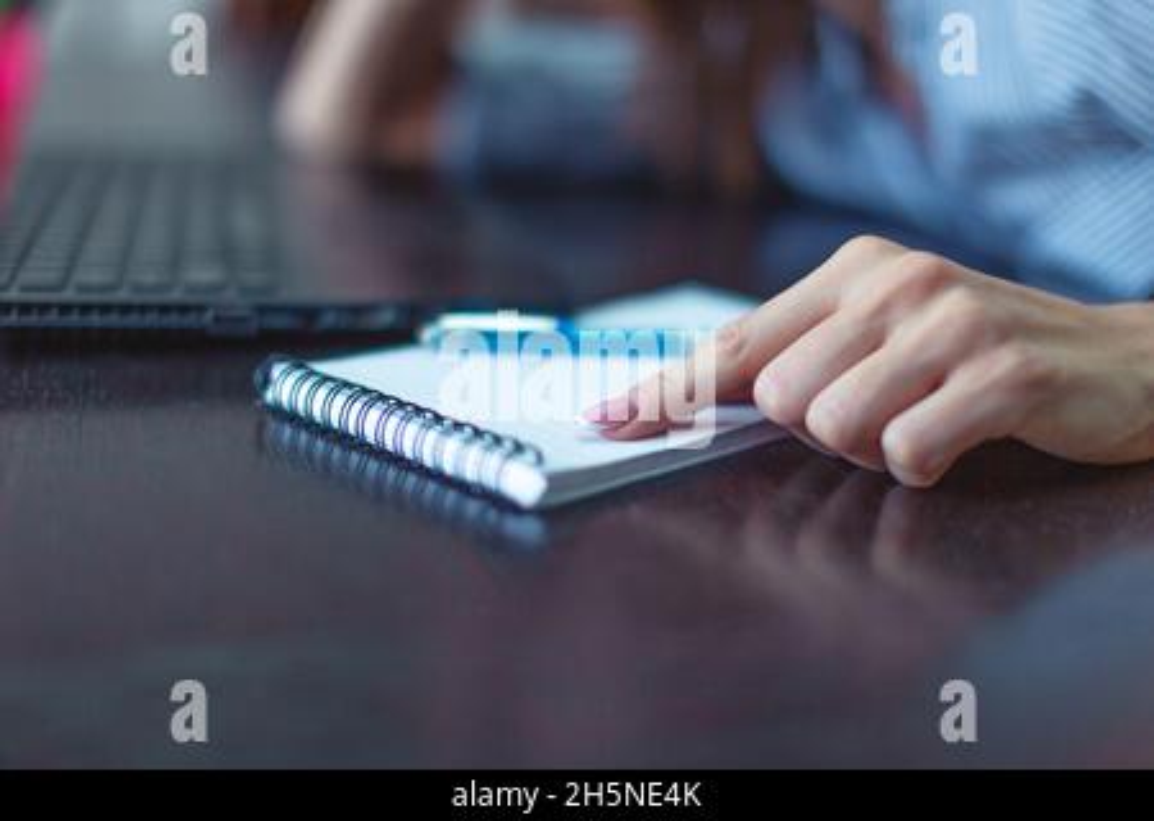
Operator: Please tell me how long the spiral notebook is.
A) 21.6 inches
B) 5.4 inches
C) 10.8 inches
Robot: B
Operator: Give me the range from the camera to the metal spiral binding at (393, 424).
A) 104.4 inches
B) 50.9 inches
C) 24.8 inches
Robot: C
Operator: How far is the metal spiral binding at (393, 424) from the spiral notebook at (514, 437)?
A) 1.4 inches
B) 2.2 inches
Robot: A
